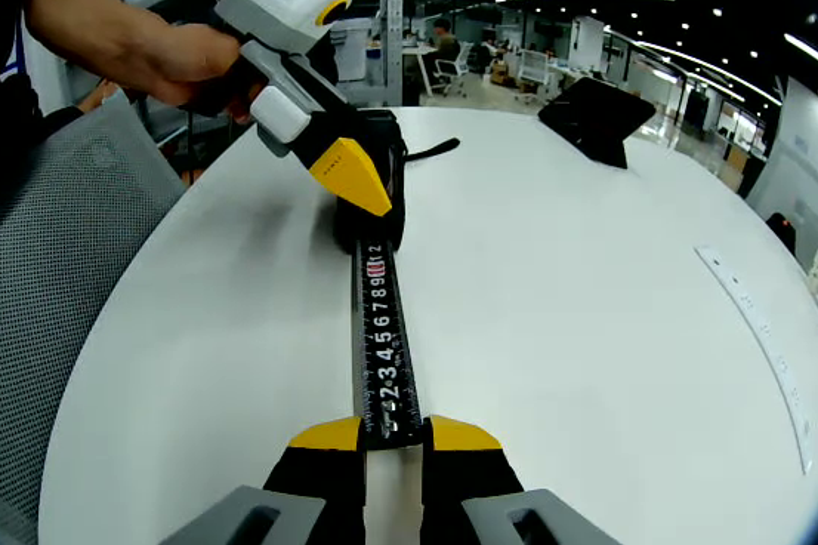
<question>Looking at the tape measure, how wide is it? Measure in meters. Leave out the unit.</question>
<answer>0.022</answer>
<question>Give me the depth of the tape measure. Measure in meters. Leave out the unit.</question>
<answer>0.112</answer>
